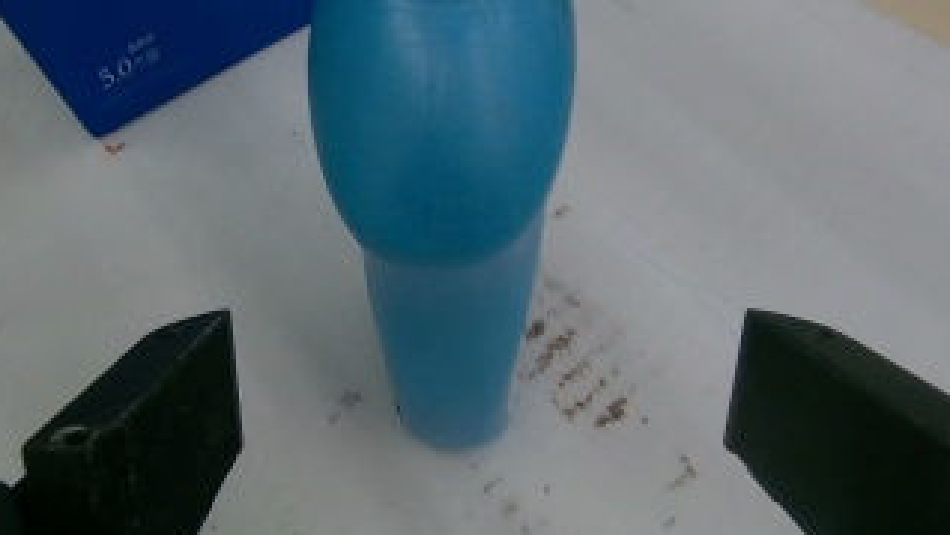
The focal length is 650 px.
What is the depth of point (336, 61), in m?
0.116
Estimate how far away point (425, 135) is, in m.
0.113
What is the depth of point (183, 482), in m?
0.082
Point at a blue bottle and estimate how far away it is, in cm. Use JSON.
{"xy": [443, 25], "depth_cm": 10.8}
